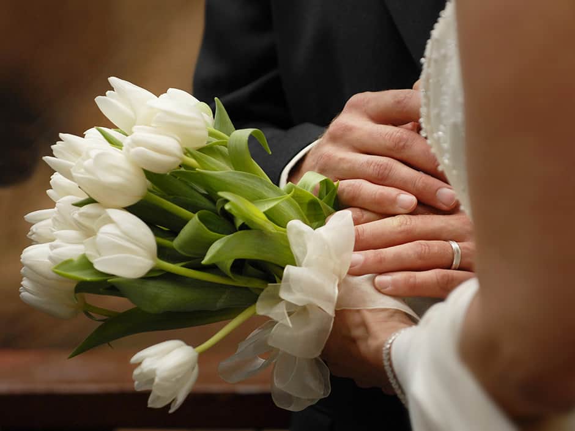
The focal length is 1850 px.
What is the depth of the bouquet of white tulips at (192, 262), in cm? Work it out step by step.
Endpoints: (103, 97), (415, 317)
Actual size ≈ 25.5 cm
Apparent size = √((415 − 103)² + (317 − 97)²) = 382 px
Distance from the camera = focal length × actual size / apparent size = 1850 × 25.5 / 382 = 123.5 cm
